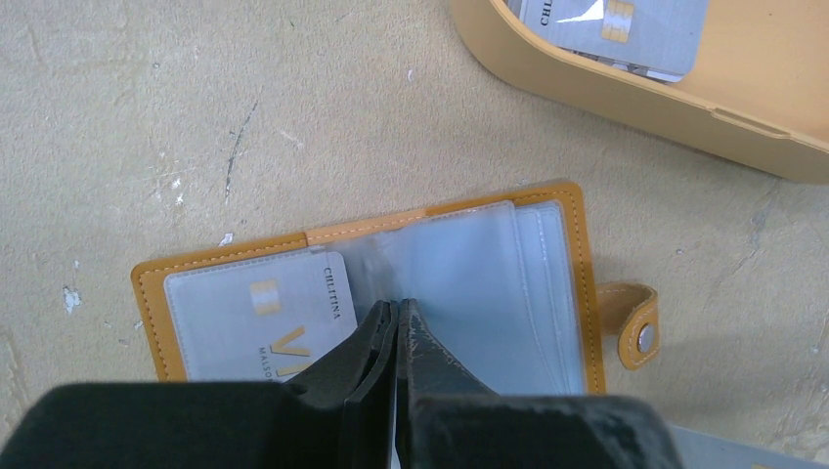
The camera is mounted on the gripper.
Operator: Would a small pan to the left move the card holder @ (x=547, y=205) closer to the edge of the picture?
Robot: yes
Operator: If a grasp were aimed at the exact centre of this view, on which side of the strap @ (x=634, y=317) would the gripper close, left or right?
Robot: left
Operator: In a selfie-style mirrored version of this photo, is the card holder @ (x=547, y=205) on the left side?
Robot: yes
